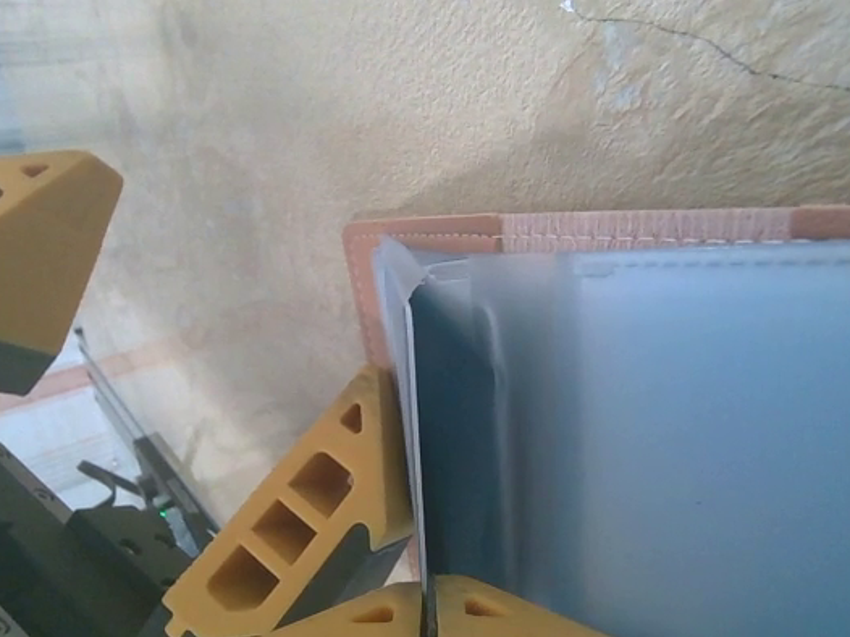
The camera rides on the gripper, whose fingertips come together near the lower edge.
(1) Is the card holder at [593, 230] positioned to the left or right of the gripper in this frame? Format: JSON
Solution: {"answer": "right"}
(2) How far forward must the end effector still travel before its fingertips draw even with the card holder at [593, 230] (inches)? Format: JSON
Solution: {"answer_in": 0.9}
